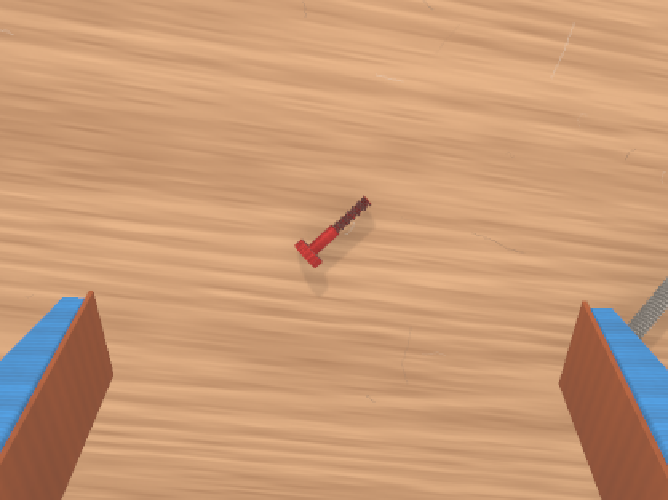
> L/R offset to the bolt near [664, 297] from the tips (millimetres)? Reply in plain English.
The left-right offset of the bolt near [664, 297] with respect to the end effector is 77 millimetres to the right.
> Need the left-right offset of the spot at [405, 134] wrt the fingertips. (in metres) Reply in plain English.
The arm's lateral step to align the jaws with the spot at [405, 134] is 0.015 metres to the right.
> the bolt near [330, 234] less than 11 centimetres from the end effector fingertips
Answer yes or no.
yes
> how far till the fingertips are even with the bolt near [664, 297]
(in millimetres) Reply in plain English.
Along where the gripper points, the separation between its tips and the bolt near [664, 297] is 59 millimetres.
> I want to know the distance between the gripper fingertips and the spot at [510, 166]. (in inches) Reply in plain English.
Measured from the fingertips, the spot at [510, 166] is 3.4 inches away.
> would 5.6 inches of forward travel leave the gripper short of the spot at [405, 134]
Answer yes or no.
no
